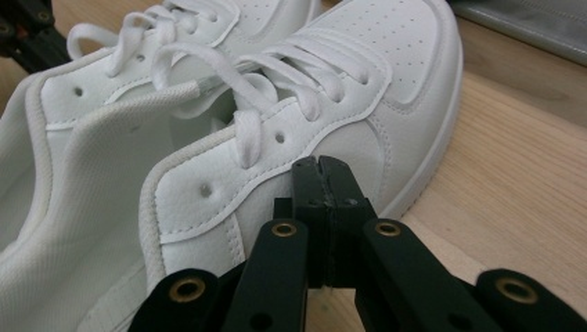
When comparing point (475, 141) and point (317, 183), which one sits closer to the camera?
point (317, 183)

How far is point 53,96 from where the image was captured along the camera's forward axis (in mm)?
119

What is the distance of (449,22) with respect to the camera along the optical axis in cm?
15.4

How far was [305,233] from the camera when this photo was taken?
2.77 inches

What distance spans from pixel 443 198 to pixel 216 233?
13.0 centimetres

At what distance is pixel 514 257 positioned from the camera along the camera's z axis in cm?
14.4

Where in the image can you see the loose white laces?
(220, 69)

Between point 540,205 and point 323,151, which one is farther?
point 540,205

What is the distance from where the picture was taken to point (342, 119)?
0.11 meters

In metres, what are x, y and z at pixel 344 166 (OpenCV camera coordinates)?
(0.017, 0.000, 0.097)

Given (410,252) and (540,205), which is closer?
(410,252)

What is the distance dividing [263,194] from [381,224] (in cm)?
3.8

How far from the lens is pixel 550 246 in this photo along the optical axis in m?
0.14

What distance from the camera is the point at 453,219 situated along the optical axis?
0.517ft

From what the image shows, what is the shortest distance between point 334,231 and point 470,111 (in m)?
0.15

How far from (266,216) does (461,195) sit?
0.12 m

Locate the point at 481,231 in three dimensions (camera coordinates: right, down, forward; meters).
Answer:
(0.096, 0.033, 0.152)

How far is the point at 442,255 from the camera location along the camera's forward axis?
0.15 metres
